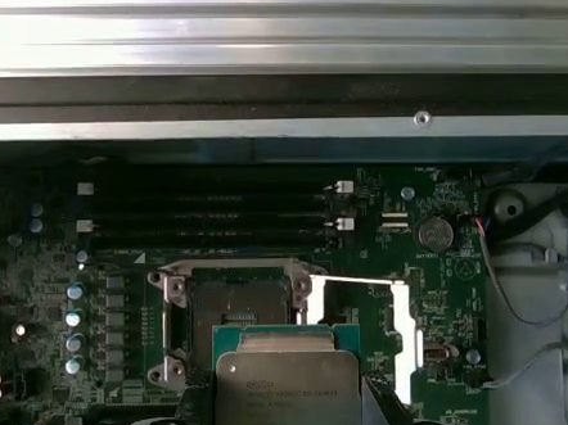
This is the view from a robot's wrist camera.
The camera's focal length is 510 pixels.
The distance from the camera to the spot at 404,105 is 0.15m.
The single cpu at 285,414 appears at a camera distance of 0.15m.
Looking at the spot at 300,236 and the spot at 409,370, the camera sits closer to the spot at 409,370.
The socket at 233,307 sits 0.29m from the camera.
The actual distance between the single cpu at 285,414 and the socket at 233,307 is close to 0.14m.
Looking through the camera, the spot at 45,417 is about 0.28m away.
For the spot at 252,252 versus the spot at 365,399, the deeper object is the spot at 252,252.
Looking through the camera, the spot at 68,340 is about 0.28m away.
